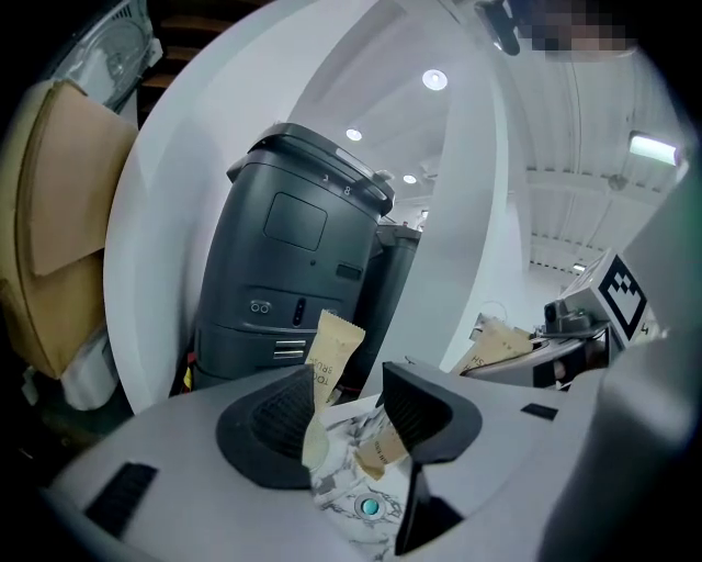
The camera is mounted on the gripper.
Could you estimate how far the point at (215, 218) is from the camera? Tell me briefly.
The distance from the camera to the point at (215, 218) is 665 mm.
Could you estimate how far the tan paper toothbrush packet at (331, 350) is from the camera? Tell me briefly.
The distance from the camera to the tan paper toothbrush packet at (331, 350) is 150 mm.
Could you estimate how far the point at (231, 217) is from the camera? Tell me briefly.
The distance from the camera to the point at (231, 217) is 358 mm.
Could you estimate how far the point at (305, 223) is from the camera? Tell me briefly.
The distance from the camera to the point at (305, 223) is 433 mm.
Could you estimate how far the point at (240, 325) is from the camera? Tell me briefly.
The distance from the camera to the point at (240, 325) is 404 mm.
